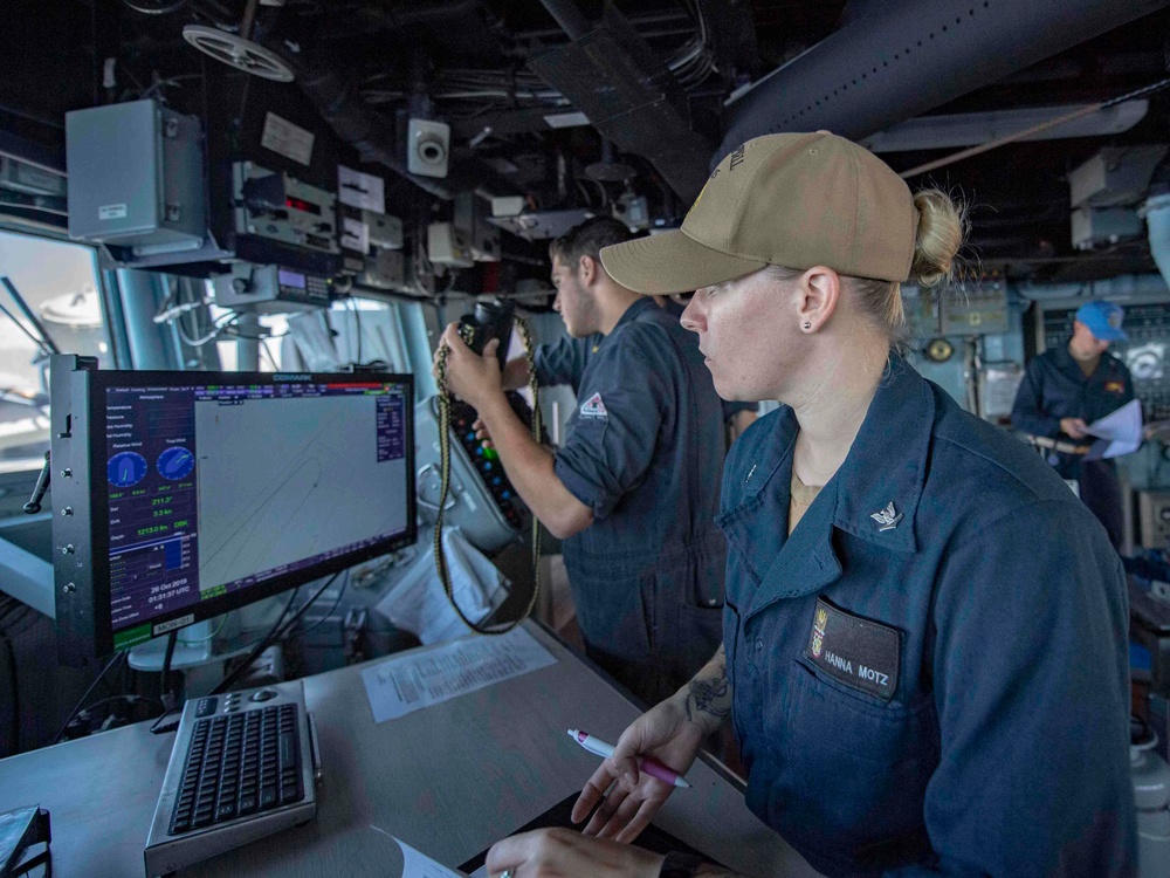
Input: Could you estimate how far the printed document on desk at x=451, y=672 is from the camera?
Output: 105.1 cm
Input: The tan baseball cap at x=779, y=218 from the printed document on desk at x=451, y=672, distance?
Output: 72.3 cm
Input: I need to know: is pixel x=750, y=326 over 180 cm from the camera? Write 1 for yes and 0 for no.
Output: 0
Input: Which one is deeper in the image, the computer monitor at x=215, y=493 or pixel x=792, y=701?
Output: the computer monitor at x=215, y=493
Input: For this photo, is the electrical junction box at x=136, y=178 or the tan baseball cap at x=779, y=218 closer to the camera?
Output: the tan baseball cap
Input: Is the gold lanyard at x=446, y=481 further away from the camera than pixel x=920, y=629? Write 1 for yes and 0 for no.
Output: 1
